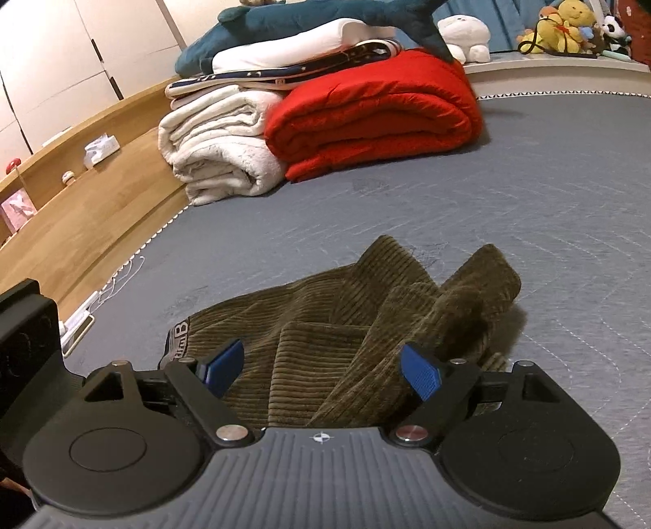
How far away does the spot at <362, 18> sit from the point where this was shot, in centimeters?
The camera sees the spot at <362, 18> at a depth of 70.0 centimeters.

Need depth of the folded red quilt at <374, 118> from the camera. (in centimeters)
The estimated depth of the folded red quilt at <374, 118> from the camera is 73.2 centimeters.

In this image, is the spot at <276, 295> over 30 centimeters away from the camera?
yes

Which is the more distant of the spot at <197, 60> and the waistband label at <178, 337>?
Comparing the spot at <197, 60> with the waistband label at <178, 337>, the object at greater depth is the spot at <197, 60>.

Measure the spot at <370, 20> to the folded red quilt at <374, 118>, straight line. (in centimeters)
The spot at <370, 20> and the folded red quilt at <374, 118> sit about 37.7 centimeters from each other.

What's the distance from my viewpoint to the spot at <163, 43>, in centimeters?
Seen from the camera, the spot at <163, 43> lies at a depth of 111.4 centimeters.

